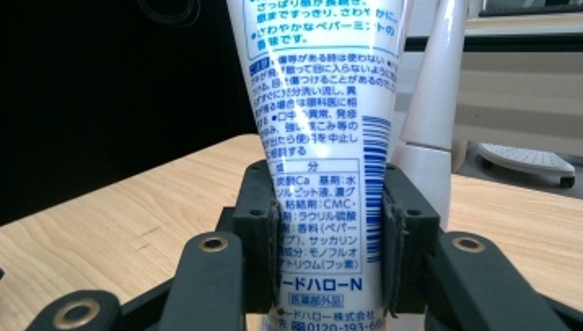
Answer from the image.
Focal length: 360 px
Estimate the camera's range to the surface at x=557, y=13.
[a] 1156 millimetres
[b] 1882 millimetres
Answer: [a]
Roughly how far is the surface at x=69, y=268 from the surface at x=357, y=8 in the actual scene?
[a] 83 millimetres
[b] 164 millimetres
[c] 326 millimetres
Answer: [c]
Check whether the distance from the camera to the surface at x=482, y=209 exceeds 230 millimetres.
[a] No
[b] Yes
Answer: [b]
Report the depth value at the surface at x=357, y=8.
[a] 81 millimetres
[b] 42 millimetres
[c] 298 millimetres
[d] 155 millimetres
Answer: [a]
What depth would a depth sensor at the camera report for the surface at x=69, y=268?
[a] 173 millimetres
[b] 301 millimetres
[c] 908 millimetres
[d] 523 millimetres
Answer: [b]
In this picture, how far from the camera is the surface at x=464, y=103?
[a] 655 millimetres
[b] 1258 millimetres
Answer: [b]
camera to the surface at x=486, y=136 distance pls
[a] 706 millimetres
[b] 1256 millimetres
Answer: [b]
